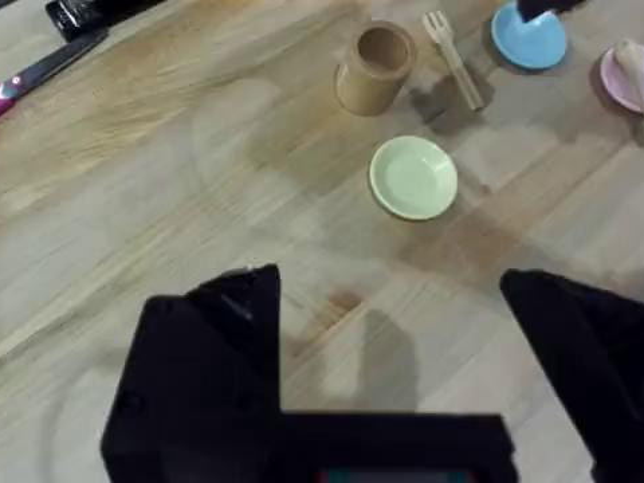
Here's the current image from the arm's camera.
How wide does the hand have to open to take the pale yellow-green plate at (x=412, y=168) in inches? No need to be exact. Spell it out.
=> three inches
